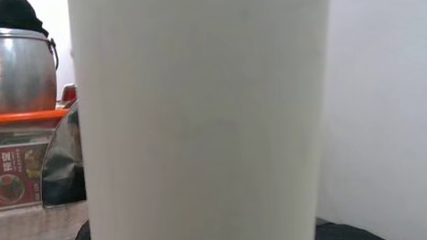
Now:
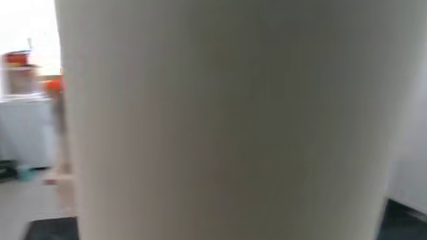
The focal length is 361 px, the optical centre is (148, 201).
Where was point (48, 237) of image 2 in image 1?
out of view
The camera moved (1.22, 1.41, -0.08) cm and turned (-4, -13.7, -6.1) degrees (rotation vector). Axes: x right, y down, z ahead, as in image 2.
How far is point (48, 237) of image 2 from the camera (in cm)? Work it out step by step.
In image 1: out of view, so can't triangulate
Depth ≈ 74.3 cm
